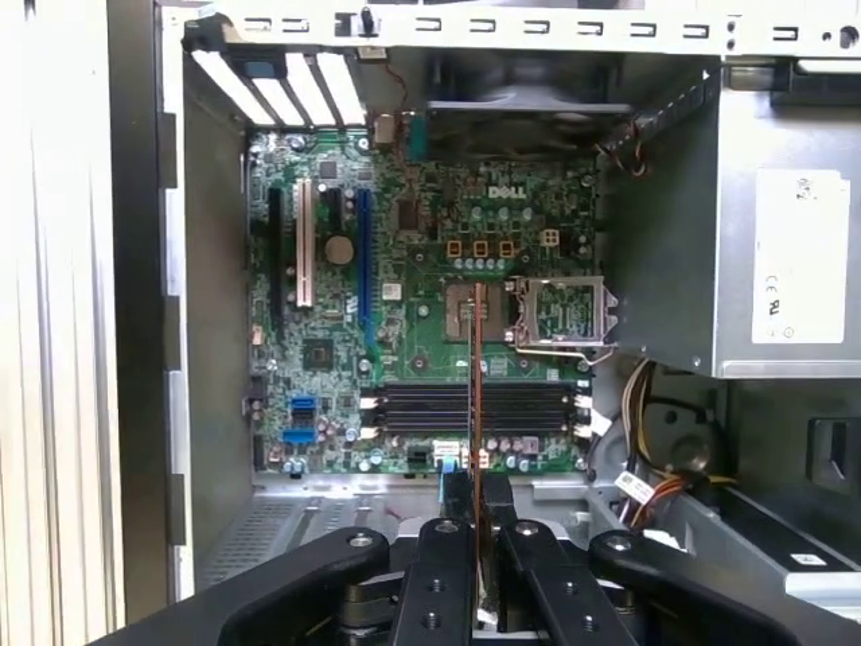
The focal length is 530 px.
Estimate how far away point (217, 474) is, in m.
0.321
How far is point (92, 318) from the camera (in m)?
0.386
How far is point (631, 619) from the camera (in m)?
0.102
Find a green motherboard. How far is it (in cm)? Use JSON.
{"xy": [371, 241], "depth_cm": 37.2}
